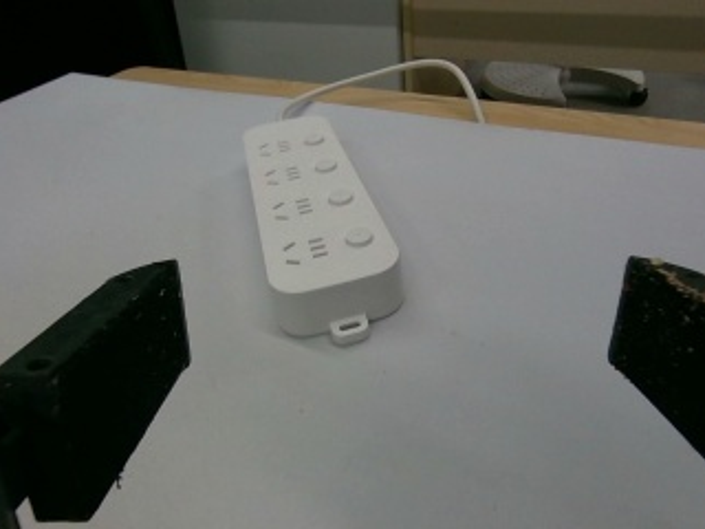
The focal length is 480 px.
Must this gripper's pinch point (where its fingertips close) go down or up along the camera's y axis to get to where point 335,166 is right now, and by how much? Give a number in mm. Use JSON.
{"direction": "up", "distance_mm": 71}

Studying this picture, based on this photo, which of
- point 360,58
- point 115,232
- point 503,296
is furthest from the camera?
point 360,58

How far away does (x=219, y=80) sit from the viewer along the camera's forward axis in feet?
2.136

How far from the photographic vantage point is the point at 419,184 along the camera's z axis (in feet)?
1.144

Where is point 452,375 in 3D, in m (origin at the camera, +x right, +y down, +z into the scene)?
(0.046, 0.051, 0.218)

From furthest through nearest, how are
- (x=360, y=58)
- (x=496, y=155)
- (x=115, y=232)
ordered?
1. (x=360, y=58)
2. (x=496, y=155)
3. (x=115, y=232)

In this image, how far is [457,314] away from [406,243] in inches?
2.60

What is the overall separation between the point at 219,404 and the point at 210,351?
33 millimetres

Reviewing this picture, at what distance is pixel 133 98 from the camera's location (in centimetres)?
56.3

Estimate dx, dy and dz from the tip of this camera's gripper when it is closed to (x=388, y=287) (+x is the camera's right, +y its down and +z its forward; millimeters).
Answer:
(8, 5, 127)

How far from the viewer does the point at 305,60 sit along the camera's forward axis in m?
1.597

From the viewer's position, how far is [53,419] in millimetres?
61

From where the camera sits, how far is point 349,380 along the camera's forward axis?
0.221m

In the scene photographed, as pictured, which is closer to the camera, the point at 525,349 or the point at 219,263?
the point at 525,349

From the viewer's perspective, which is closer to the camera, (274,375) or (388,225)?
(274,375)

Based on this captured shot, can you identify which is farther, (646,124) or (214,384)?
(646,124)

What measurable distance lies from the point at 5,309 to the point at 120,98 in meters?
0.369

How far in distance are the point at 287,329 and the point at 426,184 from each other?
0.163 metres

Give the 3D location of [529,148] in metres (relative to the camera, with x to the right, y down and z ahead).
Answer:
(0.139, -0.091, 0.374)

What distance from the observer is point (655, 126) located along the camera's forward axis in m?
0.426

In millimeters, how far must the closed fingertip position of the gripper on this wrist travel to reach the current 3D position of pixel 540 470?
116

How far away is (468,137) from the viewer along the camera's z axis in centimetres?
39.9

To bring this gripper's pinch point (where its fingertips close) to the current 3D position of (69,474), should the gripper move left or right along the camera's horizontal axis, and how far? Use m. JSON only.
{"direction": "left", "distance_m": 0.048}

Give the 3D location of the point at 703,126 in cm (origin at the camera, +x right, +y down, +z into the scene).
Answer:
(31.3, -12.3, 41.9)

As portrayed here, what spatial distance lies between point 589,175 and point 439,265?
0.147m

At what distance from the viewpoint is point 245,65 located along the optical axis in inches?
66.48
